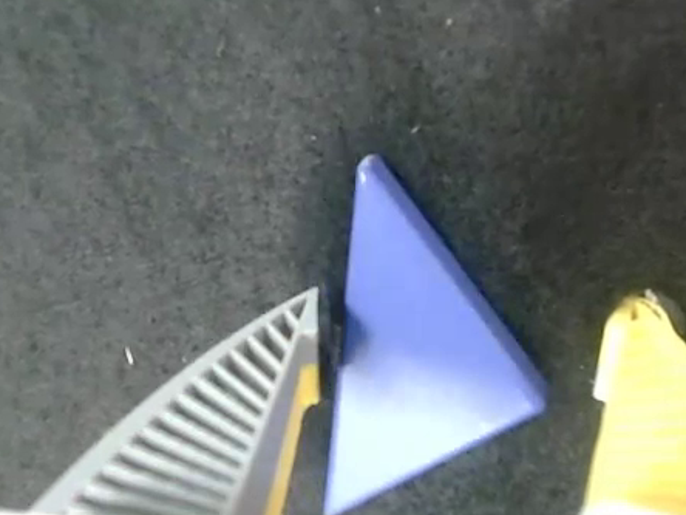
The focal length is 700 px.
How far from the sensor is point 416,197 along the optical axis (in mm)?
113

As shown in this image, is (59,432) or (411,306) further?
(59,432)

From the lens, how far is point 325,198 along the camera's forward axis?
0.12 m

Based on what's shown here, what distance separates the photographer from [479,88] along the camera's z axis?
105 millimetres

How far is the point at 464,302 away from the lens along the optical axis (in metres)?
0.11

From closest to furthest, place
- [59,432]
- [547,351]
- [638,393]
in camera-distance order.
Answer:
[638,393]
[547,351]
[59,432]

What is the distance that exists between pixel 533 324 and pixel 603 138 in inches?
1.29

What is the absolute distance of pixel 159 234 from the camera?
0.408 ft

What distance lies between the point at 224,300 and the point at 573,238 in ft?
0.20

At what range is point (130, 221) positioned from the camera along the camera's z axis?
0.409ft

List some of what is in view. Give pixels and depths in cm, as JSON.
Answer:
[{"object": "dark blue triangle", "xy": [419, 347], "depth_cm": 11.7}]

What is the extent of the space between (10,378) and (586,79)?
0.12m

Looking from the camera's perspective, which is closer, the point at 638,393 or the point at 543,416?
the point at 638,393

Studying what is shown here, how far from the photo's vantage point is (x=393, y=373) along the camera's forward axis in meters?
0.12

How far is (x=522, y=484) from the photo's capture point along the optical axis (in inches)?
5.10

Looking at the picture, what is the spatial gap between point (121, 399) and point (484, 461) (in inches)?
2.73

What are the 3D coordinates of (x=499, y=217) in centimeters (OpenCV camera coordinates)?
(2.5, -0.6, 11.2)

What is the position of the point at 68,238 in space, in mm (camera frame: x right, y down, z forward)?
(-49, -3, 128)
